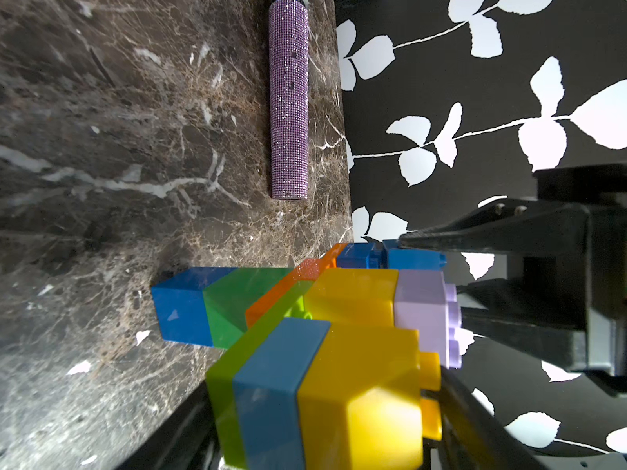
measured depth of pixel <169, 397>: 17 cm
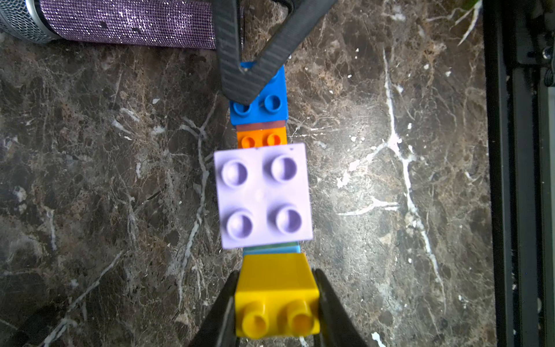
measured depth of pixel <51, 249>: 22 cm
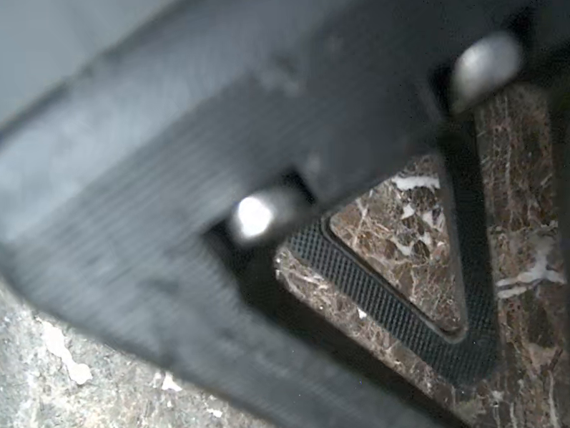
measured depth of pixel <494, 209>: 24 cm
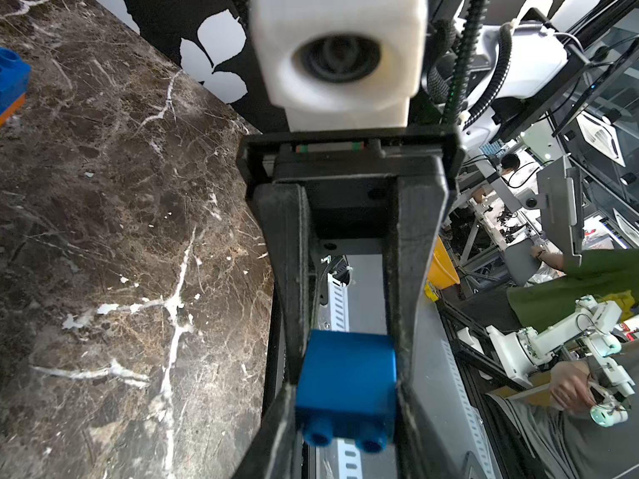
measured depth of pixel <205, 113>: 51 cm
